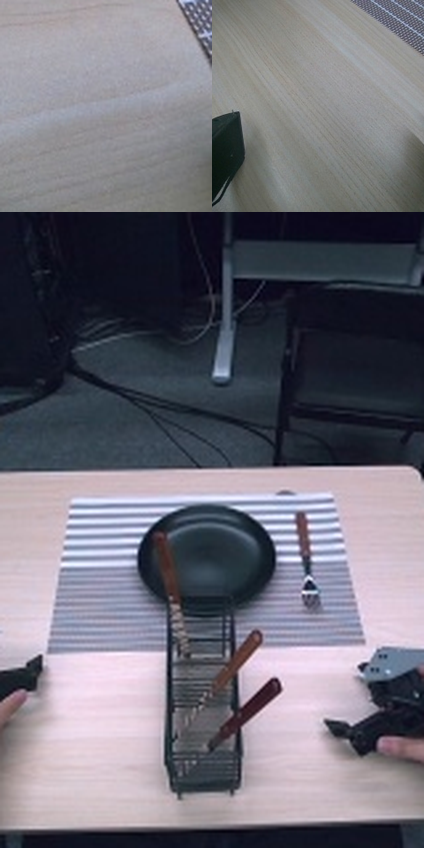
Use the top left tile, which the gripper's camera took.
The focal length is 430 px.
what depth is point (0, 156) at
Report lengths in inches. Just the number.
4.0

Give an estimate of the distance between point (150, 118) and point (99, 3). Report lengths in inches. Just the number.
1.5

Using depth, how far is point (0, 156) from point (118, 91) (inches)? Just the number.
1.4

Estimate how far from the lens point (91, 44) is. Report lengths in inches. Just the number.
4.7

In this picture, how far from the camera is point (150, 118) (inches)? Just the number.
4.4

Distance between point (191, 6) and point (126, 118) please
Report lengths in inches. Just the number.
1.6

